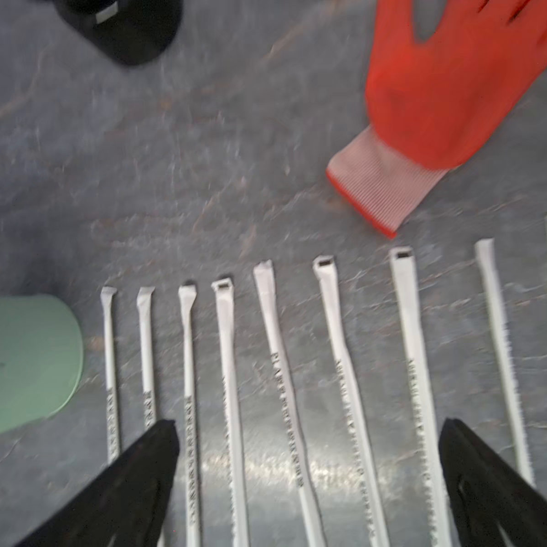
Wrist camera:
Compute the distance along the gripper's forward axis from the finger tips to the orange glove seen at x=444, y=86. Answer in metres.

0.173 metres

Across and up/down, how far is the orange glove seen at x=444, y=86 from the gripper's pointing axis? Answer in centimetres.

Right 9.2 centimetres; up 9.6 centimetres

